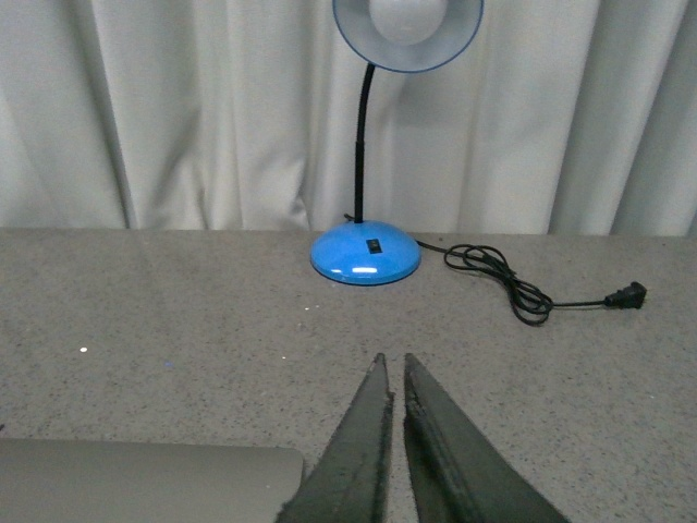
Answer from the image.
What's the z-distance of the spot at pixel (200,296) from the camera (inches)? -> Maybe 20.2in.
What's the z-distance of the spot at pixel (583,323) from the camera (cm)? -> Roughly 46.5cm from the viewpoint.
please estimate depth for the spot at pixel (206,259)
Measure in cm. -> Around 59.3cm.
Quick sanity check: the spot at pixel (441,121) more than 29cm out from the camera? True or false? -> True.
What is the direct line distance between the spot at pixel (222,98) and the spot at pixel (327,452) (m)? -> Roughly 0.597m in a straight line.
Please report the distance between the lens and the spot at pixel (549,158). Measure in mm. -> Maybe 599mm.
